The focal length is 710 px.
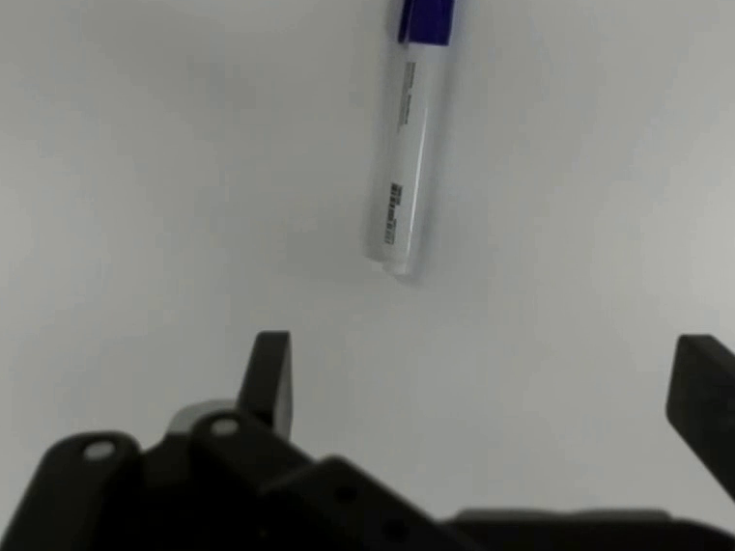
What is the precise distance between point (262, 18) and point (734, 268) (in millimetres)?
235

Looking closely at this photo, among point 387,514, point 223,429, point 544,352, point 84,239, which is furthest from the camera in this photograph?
point 544,352

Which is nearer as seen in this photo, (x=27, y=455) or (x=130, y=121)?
(x=130, y=121)

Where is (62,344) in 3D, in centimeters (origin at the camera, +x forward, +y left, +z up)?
(31.9, 13.9, -3.1)

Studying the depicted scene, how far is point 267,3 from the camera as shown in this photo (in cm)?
27.6

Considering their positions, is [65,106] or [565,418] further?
[565,418]

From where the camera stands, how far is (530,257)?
0.32 meters

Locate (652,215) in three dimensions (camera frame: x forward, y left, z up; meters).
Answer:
(0.315, -0.125, 0.026)

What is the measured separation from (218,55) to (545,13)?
131mm

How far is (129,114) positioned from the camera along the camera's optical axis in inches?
11.29

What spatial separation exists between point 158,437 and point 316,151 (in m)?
0.16

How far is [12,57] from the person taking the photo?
0.907 ft

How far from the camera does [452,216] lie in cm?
31.0

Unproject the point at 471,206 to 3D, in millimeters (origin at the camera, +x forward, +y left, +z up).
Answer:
(308, -45, 30)

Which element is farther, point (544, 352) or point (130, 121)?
point (544, 352)

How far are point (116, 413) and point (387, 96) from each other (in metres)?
0.19

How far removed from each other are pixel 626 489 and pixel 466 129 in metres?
0.20

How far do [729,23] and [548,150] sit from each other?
3.37 inches

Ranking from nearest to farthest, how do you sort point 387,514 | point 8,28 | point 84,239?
point 387,514, point 8,28, point 84,239

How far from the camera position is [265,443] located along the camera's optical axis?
0.11 m

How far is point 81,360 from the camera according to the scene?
32.3 centimetres

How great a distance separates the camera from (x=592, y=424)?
350 millimetres

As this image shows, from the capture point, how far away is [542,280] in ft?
1.06
